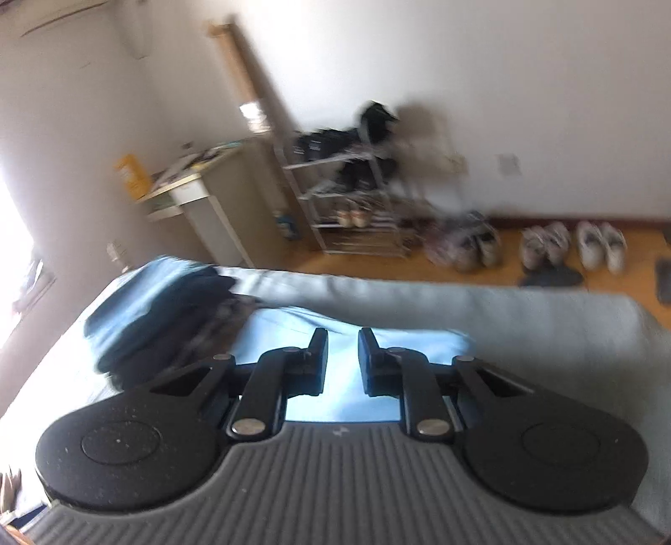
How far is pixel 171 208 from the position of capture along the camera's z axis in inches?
59.80

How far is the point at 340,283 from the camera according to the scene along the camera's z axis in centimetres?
57.2

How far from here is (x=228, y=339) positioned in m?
0.414

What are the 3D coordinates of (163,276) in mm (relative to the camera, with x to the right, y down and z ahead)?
(-295, 21, 462)

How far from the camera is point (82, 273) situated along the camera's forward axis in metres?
1.408

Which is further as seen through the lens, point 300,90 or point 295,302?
point 300,90

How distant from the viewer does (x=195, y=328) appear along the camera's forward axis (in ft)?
1.323

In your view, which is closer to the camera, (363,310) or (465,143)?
(363,310)

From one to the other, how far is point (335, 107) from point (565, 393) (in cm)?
136.5

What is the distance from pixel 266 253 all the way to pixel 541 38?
5.349 feet

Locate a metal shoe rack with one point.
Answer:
(352, 201)

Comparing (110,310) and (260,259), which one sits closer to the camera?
(110,310)

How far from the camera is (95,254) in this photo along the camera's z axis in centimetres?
147.3

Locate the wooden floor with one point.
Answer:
[377,263]

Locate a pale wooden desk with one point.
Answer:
(201, 196)

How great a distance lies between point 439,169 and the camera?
4.199 feet

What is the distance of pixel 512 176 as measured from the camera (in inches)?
44.79

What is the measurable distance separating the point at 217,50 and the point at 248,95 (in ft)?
1.199

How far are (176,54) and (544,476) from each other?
2129 millimetres

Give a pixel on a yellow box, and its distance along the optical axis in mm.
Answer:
(132, 175), 1495 mm

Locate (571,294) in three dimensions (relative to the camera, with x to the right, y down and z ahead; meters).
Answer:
(0.318, 0.042, 0.347)
